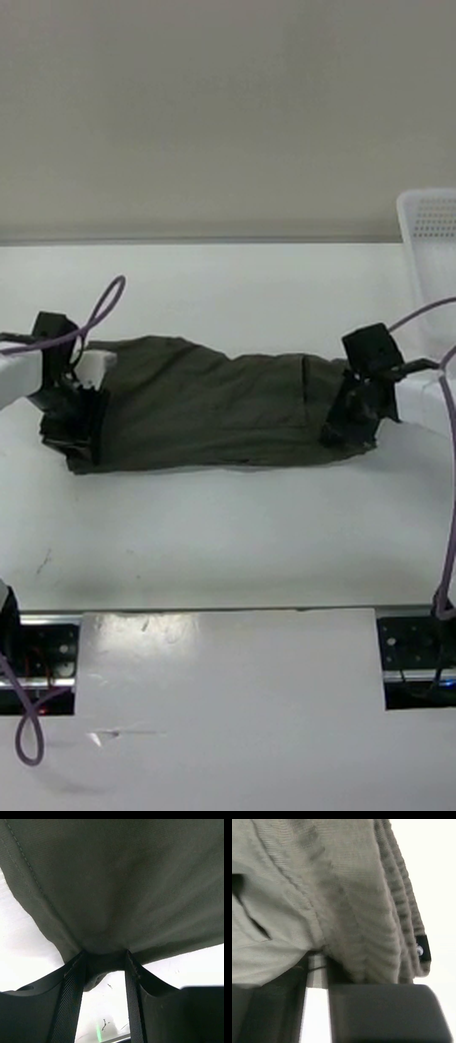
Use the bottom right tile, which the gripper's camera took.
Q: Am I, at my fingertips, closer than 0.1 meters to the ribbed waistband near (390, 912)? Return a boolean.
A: true
